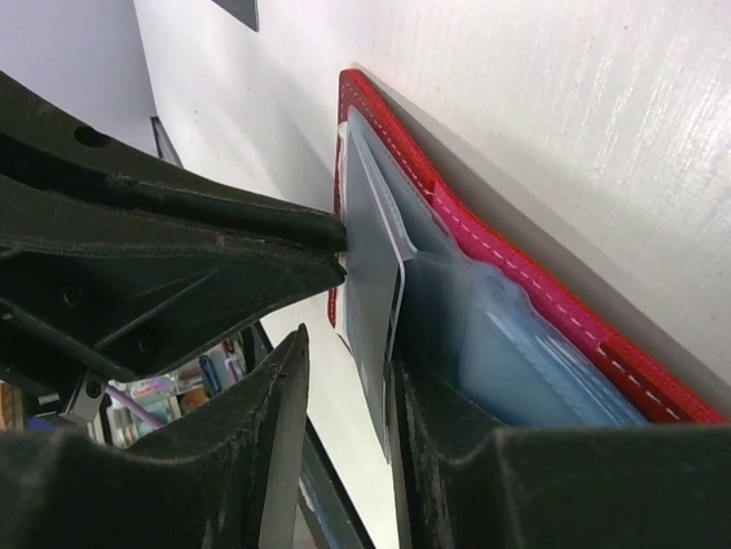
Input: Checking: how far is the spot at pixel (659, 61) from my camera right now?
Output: 0.06 metres
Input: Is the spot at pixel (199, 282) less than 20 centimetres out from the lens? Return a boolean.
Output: true
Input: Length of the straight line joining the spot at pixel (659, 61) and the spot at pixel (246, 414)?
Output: 0.08 metres
